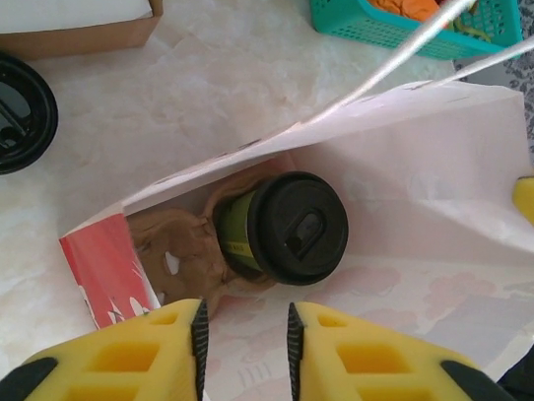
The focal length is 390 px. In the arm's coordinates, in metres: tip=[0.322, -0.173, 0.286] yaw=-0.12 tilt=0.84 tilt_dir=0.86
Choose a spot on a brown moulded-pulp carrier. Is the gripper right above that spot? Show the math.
Brown moulded-pulp carrier: at (184, 248)
Spot straight below the gripper: (80, 276)
Gap right in the picture ≈ 0.081 m
Gap up in the picture ≈ 0.023 m
Picture right, in the arm's axes = (cos(yaw), sin(yaw)) = (cos(-0.12), sin(-0.12)) = (0.993, -0.120)
Picture up, in the arm's axes = (-sin(yaw), cos(yaw)) = (0.120, 0.993)
Move = gap right × picture right + gap up × picture up = 0.081 × (0.993, -0.120) + 0.023 × (0.120, 0.993) = (0.083, 0.013) m
New position = tip + move = (0.322, -0.173) + (0.083, 0.013) = (0.405, -0.160) m
Length of the move = √(0.083² + 0.013²) = 0.084 m
Lined up (within 0.02 m)? 0.084 ≥ 0.02, so no
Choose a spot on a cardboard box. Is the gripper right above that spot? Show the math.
Cardboard box: at (56, 36)
Spot straight below the gripper: (80, 276)
Gap right in the picture ≈ -0.038 m
Gap up in the picture ≈ 0.183 m
Picture right, in the arm's axes = (cos(yaw), sin(yaw)) = (cos(-0.12), sin(-0.12)) = (0.993, -0.120)
Picture up, in the arm's axes = (-sin(yaw), cos(yaw)) = (0.120, 0.993)
Move = gap right × picture right + gap up × picture up = -0.038 × (0.993, -0.120) + 0.183 × (0.120, 0.993) = (-0.016, 0.186) m
New position = tip + move = (0.322, -0.173) + (-0.016, 0.186) = (0.306, 0.013) m
Length of the move = √((-0.016)² + 0.186²) = 0.187 m
Lined up (within 0.02 m)? 0.187 ≥ 0.02, so no
